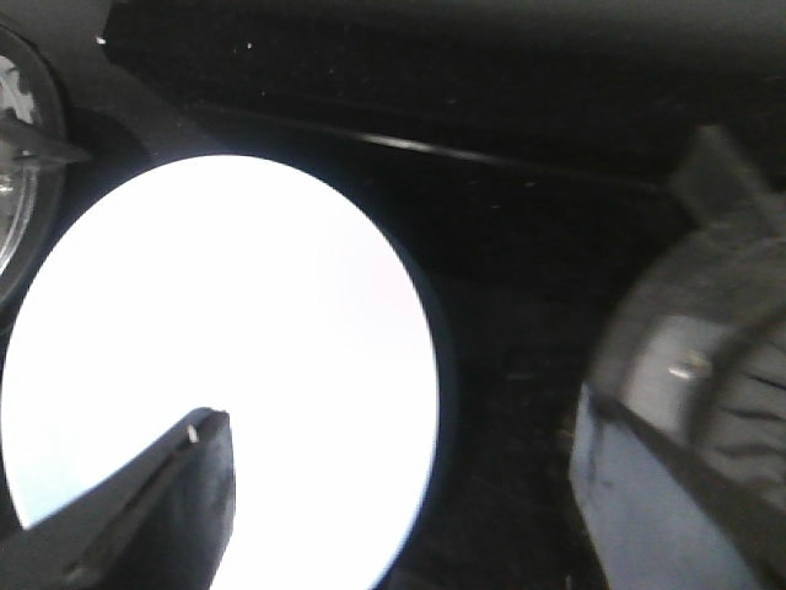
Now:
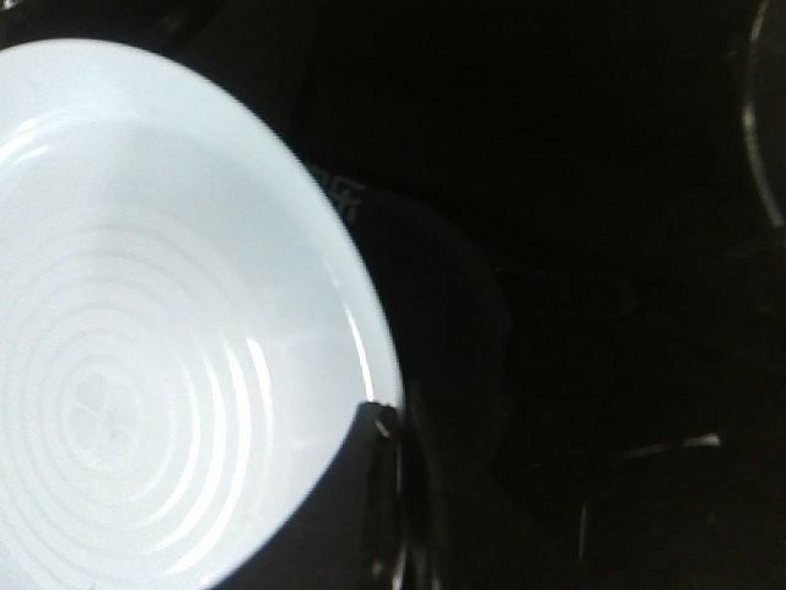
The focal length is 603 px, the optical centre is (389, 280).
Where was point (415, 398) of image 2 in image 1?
on the gripper
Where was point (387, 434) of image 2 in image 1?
on the gripper
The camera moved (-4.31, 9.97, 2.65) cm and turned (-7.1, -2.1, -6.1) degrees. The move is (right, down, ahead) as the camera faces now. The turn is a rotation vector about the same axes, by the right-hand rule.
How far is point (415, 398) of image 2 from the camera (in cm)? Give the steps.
Match in image 1: it moves with the camera, so can't triangulate
Depth: about 11.5 cm
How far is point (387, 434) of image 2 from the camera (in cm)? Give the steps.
Match in image 1: it moves with the camera, so can't triangulate
Depth: about 9.7 cm
